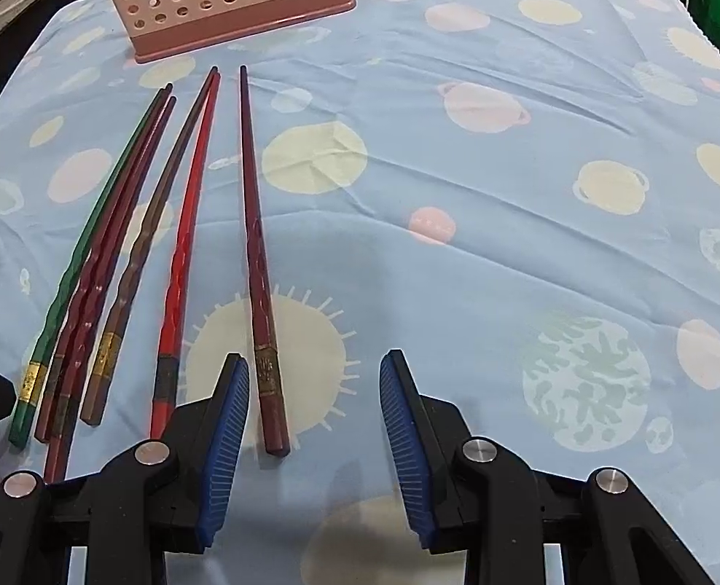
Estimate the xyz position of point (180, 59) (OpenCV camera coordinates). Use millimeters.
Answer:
(-132, -174, 286)

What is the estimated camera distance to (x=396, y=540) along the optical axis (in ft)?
0.414

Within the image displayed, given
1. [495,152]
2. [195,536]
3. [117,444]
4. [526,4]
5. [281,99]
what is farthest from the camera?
[526,4]

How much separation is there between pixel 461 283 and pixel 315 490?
92 millimetres

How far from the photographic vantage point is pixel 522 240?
0.581 ft

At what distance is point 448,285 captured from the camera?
0.559ft

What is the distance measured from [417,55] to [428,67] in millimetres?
16

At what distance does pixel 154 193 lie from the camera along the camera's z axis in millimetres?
212

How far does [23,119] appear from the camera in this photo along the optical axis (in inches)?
11.27

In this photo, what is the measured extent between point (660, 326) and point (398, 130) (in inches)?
6.04

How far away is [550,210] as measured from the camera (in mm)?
183

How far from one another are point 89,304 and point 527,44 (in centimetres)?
29.8

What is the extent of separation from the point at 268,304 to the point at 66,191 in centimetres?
16.2

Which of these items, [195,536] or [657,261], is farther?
[657,261]

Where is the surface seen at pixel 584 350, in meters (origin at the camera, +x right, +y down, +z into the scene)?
(0.083, 0.022, 0.151)

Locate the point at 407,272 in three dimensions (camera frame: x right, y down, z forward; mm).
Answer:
(18, -8, 175)

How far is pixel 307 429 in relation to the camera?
148mm

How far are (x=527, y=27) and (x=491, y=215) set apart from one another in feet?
0.598

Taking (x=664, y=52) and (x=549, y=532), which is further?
(x=664, y=52)

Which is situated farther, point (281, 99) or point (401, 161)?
point (281, 99)

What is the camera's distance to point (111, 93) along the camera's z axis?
0.905 ft

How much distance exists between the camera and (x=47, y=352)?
0.553ft

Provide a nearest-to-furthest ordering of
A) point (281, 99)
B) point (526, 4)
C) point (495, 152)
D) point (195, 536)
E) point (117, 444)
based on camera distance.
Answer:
point (195, 536)
point (117, 444)
point (495, 152)
point (281, 99)
point (526, 4)
